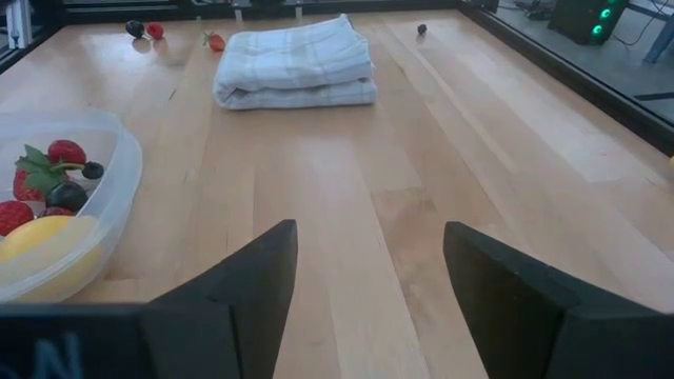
Q1. If you faced the camera, which of your ears, left or right, would be nearer to the tupperware?
A1. Right

Q2. After a horizontal flip of this frame, like a selfie preview, where would the tupperware appear: left or right?
A2. Right

